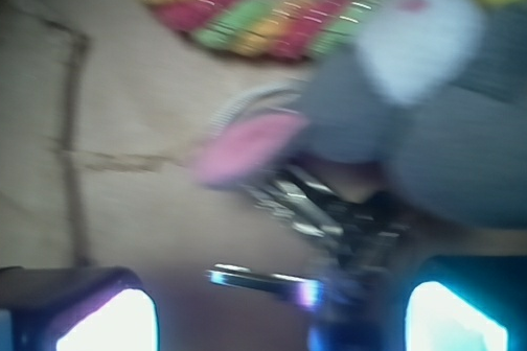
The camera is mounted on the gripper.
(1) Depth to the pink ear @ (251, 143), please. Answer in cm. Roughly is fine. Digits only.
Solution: 7
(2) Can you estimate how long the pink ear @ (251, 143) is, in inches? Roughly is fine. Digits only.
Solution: 1
